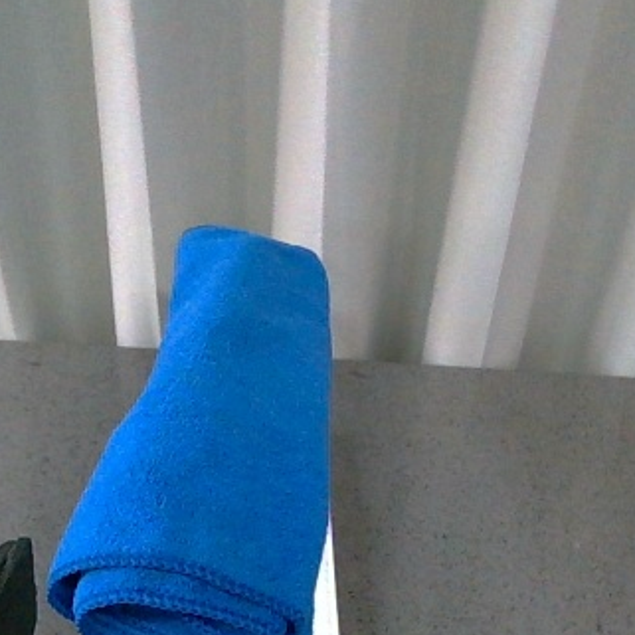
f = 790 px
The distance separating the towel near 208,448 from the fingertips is nine inches.
